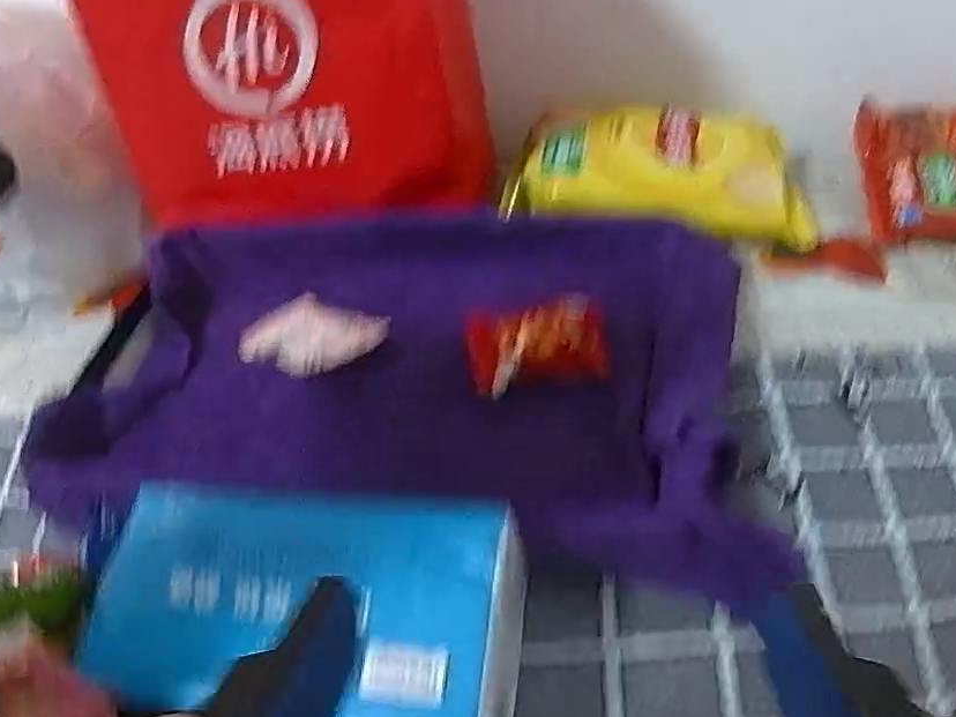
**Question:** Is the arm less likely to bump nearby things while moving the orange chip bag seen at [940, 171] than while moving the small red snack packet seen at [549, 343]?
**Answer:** no

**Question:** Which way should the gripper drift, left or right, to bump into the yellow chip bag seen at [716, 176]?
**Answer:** right

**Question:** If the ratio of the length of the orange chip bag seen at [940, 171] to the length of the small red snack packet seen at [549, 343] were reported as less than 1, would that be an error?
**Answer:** yes

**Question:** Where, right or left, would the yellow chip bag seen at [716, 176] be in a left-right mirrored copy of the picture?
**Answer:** left

